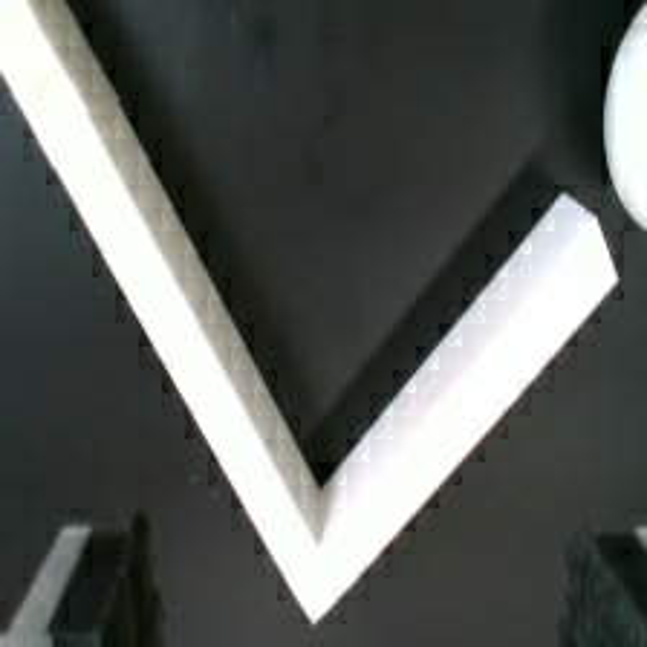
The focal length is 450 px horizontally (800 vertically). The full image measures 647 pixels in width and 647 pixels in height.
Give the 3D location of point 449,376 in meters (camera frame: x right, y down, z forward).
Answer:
(0.057, 0.015, 0.215)

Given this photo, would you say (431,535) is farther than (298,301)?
Yes

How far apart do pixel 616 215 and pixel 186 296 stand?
0.678 ft

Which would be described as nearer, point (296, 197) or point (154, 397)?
point (296, 197)

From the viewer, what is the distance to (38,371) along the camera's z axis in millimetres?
241

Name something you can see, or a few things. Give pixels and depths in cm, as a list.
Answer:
- bulb (628, 140): 18.2 cm

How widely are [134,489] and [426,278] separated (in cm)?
17.2

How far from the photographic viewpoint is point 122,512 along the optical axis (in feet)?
0.842

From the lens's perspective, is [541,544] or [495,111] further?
[541,544]

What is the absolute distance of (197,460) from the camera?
0.251 meters

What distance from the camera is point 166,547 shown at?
261 mm

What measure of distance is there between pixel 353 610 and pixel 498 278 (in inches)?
5.32

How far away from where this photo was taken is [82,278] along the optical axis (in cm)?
23.1

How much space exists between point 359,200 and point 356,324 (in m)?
0.037

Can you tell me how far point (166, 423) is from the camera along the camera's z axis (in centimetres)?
24.6

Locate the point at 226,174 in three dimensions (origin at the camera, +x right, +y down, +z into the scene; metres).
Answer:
(-0.049, -0.039, 0.221)

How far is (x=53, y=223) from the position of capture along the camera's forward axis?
0.741 feet

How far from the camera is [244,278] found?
0.231 metres
